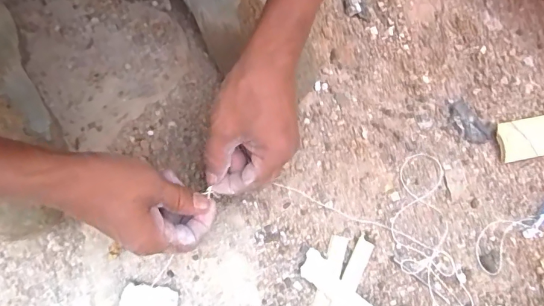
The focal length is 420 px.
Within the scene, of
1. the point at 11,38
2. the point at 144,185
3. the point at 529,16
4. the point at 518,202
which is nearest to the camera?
the point at 144,185

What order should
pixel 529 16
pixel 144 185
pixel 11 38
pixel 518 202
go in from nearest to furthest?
pixel 144 185, pixel 11 38, pixel 518 202, pixel 529 16

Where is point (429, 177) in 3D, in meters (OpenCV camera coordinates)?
(0.165, 0.026, 0.438)

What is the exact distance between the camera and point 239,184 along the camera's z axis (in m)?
0.358

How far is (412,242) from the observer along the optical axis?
42.1 centimetres

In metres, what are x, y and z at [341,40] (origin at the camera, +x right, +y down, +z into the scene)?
(0.080, -0.131, 0.485)

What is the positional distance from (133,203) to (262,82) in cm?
13.2

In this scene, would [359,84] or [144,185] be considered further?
[359,84]

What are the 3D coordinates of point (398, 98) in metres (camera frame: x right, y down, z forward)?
(0.145, -0.063, 0.477)

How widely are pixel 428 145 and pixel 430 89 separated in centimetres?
6.9

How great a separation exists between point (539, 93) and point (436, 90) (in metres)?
0.114

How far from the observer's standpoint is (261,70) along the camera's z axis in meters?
0.322

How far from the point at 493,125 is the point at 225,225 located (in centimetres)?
30.8

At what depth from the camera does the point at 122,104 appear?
17.35 inches

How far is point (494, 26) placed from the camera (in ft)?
1.575

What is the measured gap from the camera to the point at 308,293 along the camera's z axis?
0.412 meters

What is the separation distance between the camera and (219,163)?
13.64 inches

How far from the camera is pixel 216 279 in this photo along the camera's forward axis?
39.9 cm

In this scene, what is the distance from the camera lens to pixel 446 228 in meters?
0.425

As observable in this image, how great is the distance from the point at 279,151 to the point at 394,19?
0.837 feet

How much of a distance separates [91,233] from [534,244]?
44.7 centimetres

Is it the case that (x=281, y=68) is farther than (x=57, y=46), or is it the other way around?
(x=57, y=46)
